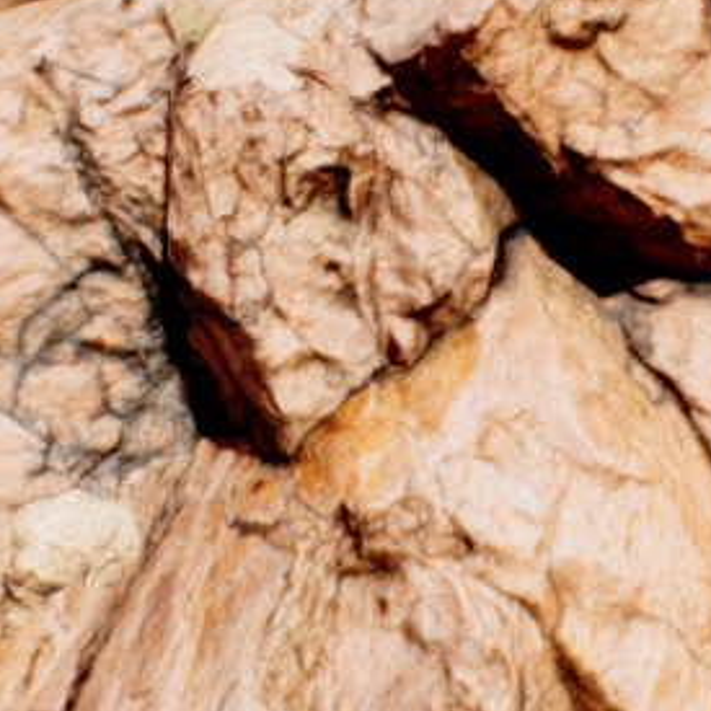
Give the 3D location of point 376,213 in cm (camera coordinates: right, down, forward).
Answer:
(51, -356, 1982)

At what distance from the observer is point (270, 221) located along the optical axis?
2045 centimetres

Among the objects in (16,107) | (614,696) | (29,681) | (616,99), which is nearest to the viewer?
(614,696)

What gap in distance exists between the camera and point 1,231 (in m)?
24.8

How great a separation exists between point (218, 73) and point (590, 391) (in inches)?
495

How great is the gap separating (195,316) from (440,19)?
35.0ft

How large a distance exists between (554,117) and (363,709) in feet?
42.9

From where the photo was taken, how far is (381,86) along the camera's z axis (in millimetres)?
20754

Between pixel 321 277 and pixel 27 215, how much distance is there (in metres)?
10.2

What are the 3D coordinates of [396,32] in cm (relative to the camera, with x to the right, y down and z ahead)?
(114, -891, 2147)

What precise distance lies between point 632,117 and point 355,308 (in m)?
8.03

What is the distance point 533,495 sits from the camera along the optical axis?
17.7 meters

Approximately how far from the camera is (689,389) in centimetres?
2004

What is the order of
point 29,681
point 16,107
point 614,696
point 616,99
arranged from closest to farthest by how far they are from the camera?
point 614,696
point 616,99
point 29,681
point 16,107

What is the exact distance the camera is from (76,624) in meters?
22.8

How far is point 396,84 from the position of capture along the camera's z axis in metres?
20.2

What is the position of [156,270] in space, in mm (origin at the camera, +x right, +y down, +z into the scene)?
(-6113, -2794, 25486)

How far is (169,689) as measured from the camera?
18670mm

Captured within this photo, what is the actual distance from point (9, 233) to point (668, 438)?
63.1 ft

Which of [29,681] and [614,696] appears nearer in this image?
[614,696]

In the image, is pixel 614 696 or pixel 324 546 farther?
pixel 324 546

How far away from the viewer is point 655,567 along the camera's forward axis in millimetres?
17376
